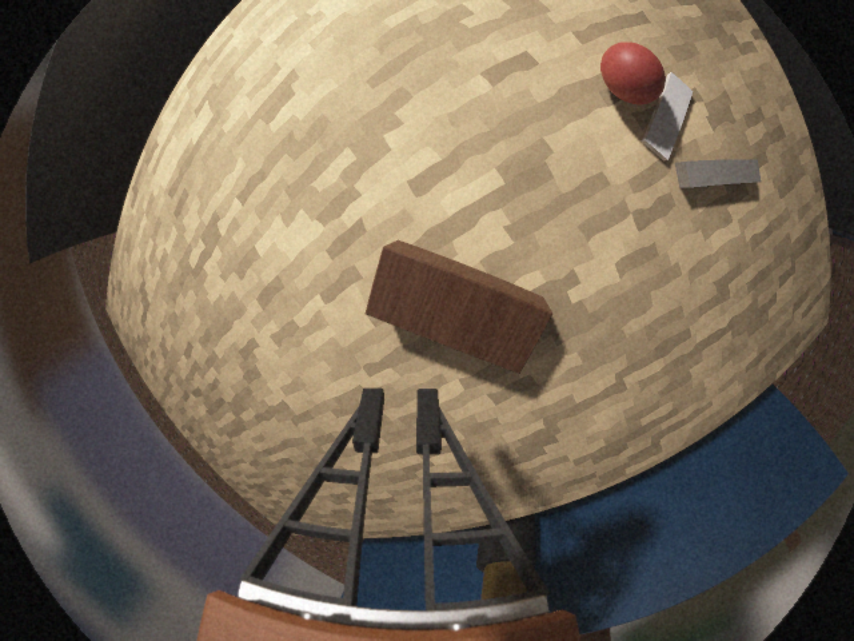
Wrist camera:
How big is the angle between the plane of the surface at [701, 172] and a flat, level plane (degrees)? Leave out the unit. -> 0
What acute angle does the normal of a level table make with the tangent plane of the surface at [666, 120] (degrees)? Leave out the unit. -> 90
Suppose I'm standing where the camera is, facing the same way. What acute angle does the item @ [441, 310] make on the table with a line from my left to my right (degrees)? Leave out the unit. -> 19
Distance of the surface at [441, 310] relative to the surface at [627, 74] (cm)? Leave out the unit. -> 17.1
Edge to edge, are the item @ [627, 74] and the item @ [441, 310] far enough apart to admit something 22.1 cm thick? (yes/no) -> no
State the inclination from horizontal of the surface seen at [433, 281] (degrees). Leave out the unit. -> 0
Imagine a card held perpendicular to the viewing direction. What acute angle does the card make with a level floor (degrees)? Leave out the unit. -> 25
